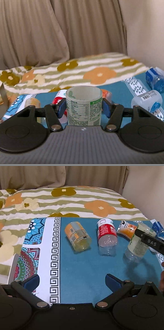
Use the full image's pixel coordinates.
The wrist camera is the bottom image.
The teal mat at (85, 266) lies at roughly 0.288 m from the camera.
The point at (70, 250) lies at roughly 0.316 m from the camera.
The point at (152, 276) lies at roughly 0.290 m from the camera.
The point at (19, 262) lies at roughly 0.252 m from the camera.
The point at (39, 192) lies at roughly 0.923 m from the camera.
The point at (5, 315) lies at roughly 0.036 m from the camera.
